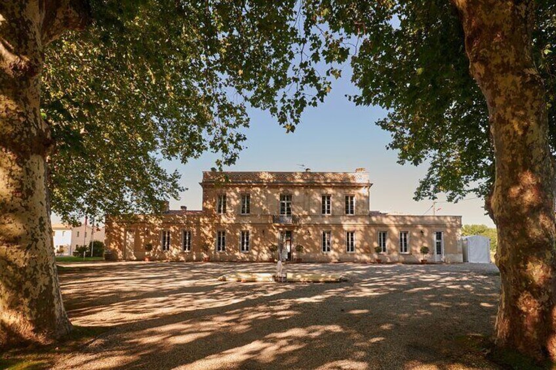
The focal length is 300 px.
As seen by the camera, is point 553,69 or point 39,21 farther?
point 553,69

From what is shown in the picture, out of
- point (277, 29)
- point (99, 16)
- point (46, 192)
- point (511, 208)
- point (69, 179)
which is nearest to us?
point (511, 208)

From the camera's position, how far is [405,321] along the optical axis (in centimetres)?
563

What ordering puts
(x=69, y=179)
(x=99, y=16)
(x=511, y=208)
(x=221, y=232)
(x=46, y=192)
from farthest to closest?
1. (x=221, y=232)
2. (x=69, y=179)
3. (x=99, y=16)
4. (x=46, y=192)
5. (x=511, y=208)

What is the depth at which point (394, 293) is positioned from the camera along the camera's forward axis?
29.2 ft

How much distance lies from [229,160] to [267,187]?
17.6 metres

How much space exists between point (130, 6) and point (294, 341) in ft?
20.2

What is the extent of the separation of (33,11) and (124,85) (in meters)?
3.91

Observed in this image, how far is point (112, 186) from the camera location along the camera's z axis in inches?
536

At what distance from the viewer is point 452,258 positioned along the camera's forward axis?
24.2 metres

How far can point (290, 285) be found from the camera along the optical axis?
10.5 m

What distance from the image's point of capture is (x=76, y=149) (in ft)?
17.9

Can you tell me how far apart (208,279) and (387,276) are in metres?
7.95

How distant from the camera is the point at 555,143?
7523mm

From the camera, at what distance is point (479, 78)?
3.91m

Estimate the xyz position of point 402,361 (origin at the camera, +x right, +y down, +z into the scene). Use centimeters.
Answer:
(158, 223, 377)

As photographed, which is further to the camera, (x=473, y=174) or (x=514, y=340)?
(x=473, y=174)

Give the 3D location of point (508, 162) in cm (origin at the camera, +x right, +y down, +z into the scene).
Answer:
(280, -28, 362)

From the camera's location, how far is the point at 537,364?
10.8 feet

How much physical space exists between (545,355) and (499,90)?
309cm

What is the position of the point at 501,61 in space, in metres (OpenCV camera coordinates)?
(2.71, -1.49, 3.62)

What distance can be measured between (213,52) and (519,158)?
18.8 feet

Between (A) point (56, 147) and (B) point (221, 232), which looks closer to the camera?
(A) point (56, 147)
